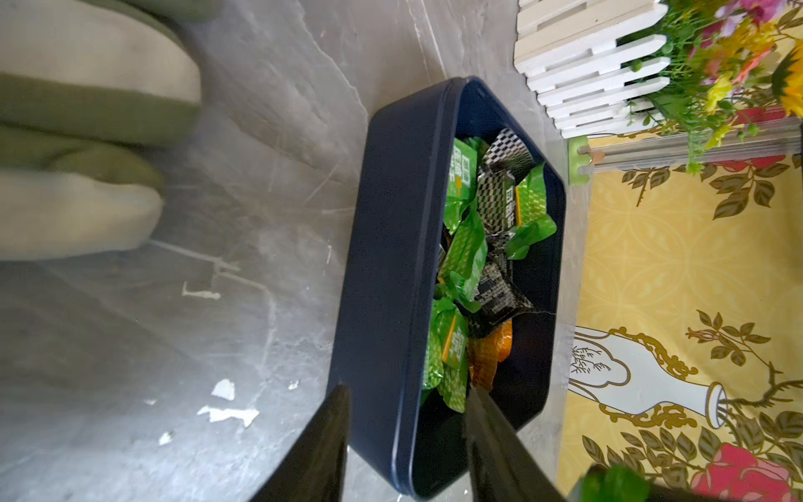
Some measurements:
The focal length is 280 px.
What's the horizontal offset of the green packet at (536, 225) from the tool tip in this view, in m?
Right: 0.10m
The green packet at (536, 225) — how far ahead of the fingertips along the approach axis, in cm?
13cm
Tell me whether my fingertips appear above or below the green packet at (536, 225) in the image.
Below
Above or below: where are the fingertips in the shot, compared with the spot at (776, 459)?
Above
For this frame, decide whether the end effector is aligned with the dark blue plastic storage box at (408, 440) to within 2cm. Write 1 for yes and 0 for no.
0
